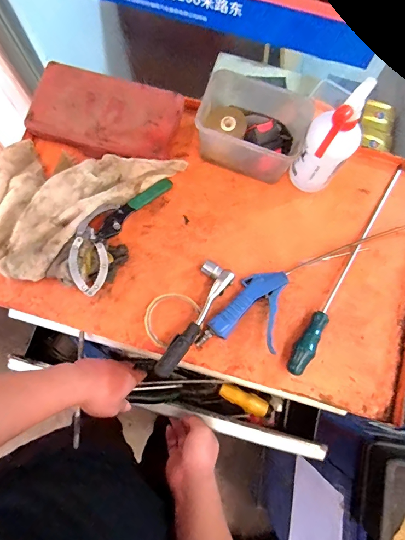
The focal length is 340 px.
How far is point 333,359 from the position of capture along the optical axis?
1.768 ft

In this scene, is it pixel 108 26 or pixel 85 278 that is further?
pixel 108 26

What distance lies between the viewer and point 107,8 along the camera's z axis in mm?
1275

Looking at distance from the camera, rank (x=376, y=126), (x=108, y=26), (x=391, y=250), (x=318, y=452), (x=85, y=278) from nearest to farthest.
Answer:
1. (x=85, y=278)
2. (x=391, y=250)
3. (x=318, y=452)
4. (x=376, y=126)
5. (x=108, y=26)

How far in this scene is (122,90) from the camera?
22.39 inches

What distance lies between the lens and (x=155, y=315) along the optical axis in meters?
0.546

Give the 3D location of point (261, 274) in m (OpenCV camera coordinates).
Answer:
(0.095, 0.007, 0.548)

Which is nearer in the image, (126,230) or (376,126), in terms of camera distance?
(126,230)

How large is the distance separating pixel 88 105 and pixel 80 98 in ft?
0.060

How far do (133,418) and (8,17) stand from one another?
1.394 m

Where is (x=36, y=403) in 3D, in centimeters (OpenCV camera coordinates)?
(-20.4, 16.5, 42.2)

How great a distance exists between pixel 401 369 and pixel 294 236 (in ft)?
0.867

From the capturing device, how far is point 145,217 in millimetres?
579

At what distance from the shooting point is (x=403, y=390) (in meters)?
0.517

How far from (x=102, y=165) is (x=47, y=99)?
0.131 m

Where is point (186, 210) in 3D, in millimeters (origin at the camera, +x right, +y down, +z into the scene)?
(-27, -101, 583)

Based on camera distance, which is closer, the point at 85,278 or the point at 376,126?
the point at 85,278

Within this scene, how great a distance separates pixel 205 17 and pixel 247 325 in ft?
1.489

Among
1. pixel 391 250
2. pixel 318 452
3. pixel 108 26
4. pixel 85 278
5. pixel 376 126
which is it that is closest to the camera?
pixel 85 278

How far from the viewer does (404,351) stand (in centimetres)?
53.3

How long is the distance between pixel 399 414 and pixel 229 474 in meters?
1.084

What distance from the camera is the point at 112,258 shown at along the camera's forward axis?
52.3 centimetres

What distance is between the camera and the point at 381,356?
54.1 cm
